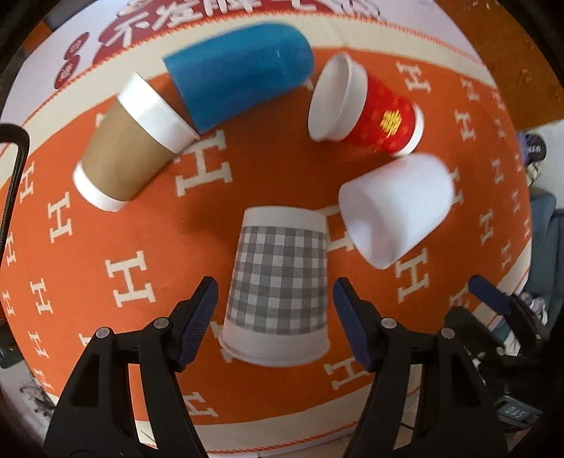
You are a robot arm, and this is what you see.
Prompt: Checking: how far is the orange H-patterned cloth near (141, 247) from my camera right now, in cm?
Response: About 16.1 cm from the camera.

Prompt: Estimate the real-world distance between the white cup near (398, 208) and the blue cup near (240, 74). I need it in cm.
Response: About 13.8 cm.

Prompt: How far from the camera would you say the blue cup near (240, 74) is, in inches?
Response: Close to 4.8 in.

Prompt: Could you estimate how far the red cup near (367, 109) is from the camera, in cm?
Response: It's 12.0 cm away.

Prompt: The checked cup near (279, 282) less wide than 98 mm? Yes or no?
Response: Yes

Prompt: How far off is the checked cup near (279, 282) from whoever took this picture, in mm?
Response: Approximately 111 mm.

